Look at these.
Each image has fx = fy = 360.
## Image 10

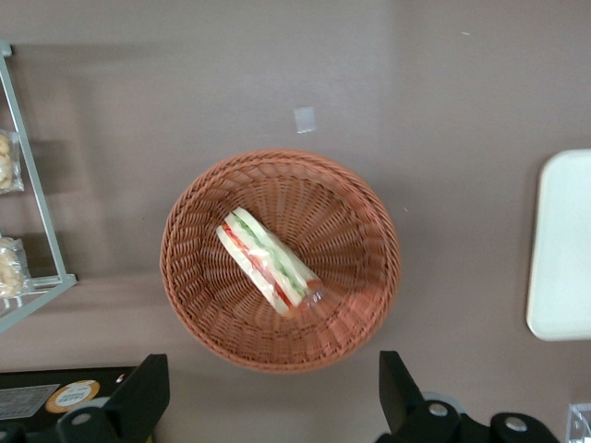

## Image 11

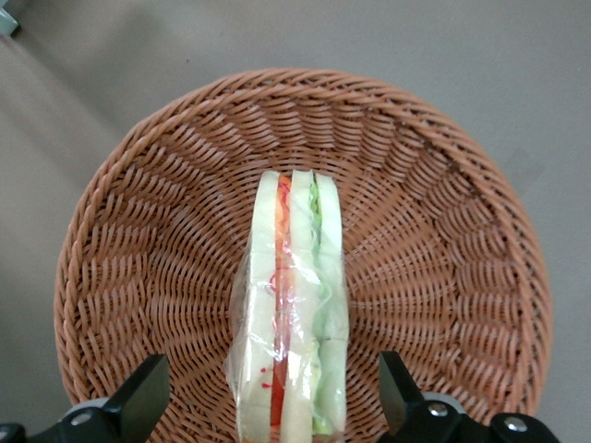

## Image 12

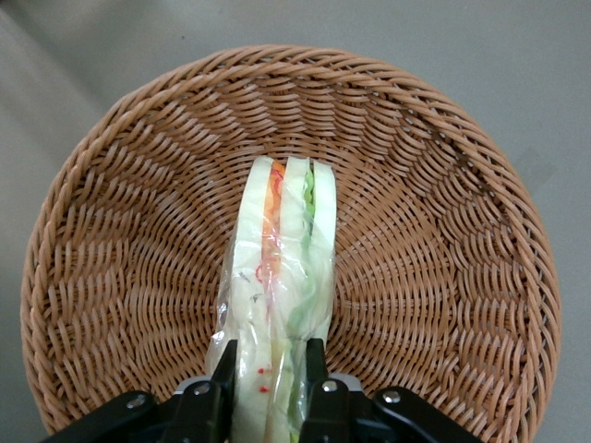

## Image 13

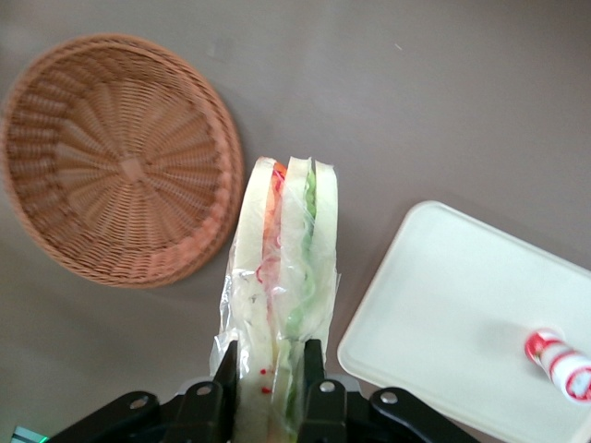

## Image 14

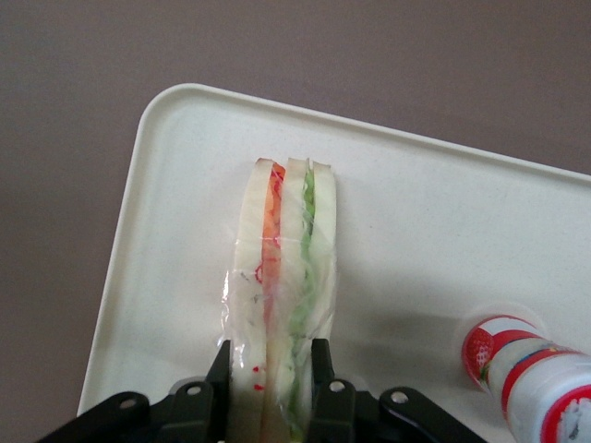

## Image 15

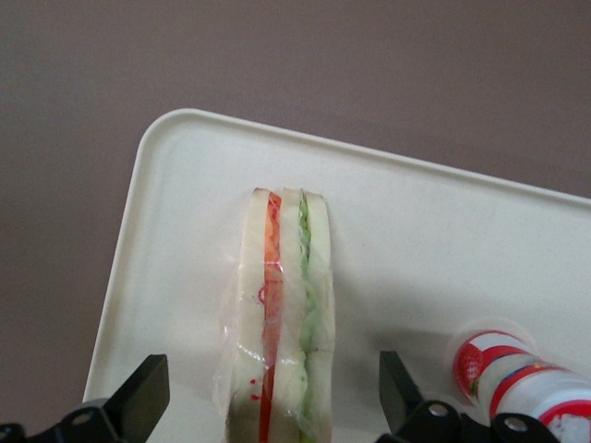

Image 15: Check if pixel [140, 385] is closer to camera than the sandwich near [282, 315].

yes

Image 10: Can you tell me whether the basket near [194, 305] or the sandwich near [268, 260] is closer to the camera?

Should be the sandwich.

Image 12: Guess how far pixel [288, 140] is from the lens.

Depth: 23.3cm.

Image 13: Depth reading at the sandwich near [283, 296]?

Depth: 15.6cm.

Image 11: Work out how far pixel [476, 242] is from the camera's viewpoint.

Pixel [476, 242] sits about 22.1cm away.

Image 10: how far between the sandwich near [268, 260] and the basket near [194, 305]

That's roughly 14.5cm.

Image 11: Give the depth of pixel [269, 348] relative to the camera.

15.7cm, roughly.

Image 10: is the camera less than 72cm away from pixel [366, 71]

yes

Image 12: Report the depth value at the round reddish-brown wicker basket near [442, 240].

Somewhere near 23.0cm.

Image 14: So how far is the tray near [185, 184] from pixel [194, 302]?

It's about 7.8cm.

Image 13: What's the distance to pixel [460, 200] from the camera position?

Pixel [460, 200] sits about 45.7cm away.

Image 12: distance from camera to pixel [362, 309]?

That's 23.6cm.

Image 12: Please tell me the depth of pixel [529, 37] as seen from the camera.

Pixel [529, 37] sits about 23.7cm away.

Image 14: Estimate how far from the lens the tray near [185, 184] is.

I'd say 23.4cm.

